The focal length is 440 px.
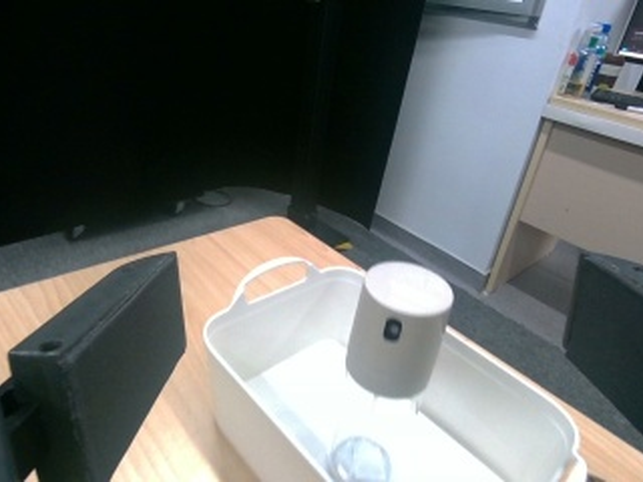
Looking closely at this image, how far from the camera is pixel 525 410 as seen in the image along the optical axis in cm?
33.4

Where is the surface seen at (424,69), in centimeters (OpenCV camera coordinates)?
(38.1, -63.0, 158.4)

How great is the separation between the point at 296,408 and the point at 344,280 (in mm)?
131

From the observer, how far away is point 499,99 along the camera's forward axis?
140.9 centimetres

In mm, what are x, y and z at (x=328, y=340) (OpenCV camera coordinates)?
(8, 110, 482)

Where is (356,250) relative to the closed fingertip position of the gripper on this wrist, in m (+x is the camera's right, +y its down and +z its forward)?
(0.136, 0.031, 1.703)

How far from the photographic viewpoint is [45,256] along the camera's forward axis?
1.599 metres

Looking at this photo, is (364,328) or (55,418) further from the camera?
(364,328)

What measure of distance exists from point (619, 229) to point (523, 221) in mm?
292

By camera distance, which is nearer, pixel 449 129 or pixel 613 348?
pixel 613 348

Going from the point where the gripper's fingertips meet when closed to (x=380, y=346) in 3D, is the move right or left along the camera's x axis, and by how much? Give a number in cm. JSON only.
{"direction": "right", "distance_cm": 2.3}

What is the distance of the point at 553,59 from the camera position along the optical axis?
1256mm

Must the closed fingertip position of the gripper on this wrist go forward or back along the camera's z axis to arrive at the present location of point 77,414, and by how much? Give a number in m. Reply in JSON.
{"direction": "back", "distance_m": 0.049}

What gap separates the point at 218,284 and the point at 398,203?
140.9 cm

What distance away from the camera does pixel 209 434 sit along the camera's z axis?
0.372 meters

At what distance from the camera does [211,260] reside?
0.598 meters

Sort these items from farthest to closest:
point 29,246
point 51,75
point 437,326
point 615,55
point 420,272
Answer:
1. point 29,246
2. point 615,55
3. point 51,75
4. point 420,272
5. point 437,326

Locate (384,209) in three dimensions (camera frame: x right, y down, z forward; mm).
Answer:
(284, -138, 1938)

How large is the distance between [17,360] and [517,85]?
5.046 ft

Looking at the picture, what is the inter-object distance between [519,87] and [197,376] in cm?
133.6

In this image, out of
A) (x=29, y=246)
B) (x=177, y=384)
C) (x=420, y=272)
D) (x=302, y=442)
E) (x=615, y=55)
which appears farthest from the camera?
(x=29, y=246)

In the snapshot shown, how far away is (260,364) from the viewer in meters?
0.425

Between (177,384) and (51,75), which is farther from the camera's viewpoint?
(51,75)

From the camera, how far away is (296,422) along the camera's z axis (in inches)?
15.39

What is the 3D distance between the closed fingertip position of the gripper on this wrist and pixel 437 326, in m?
0.162

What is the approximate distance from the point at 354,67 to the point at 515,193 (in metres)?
0.700

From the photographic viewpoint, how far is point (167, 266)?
9.0 cm
